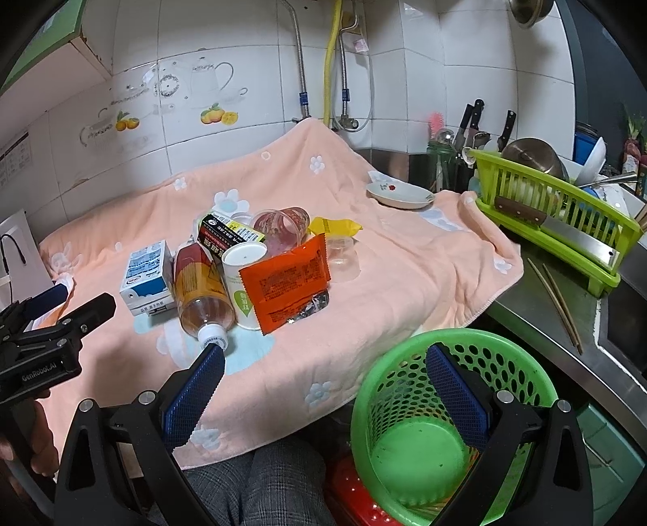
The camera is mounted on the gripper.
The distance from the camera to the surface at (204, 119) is four hundred seventy-seven millimetres.
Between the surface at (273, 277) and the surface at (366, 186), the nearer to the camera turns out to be the surface at (273, 277).
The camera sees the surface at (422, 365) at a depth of three hundred sixteen millimetres.
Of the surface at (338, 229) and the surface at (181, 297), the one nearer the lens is the surface at (181, 297).
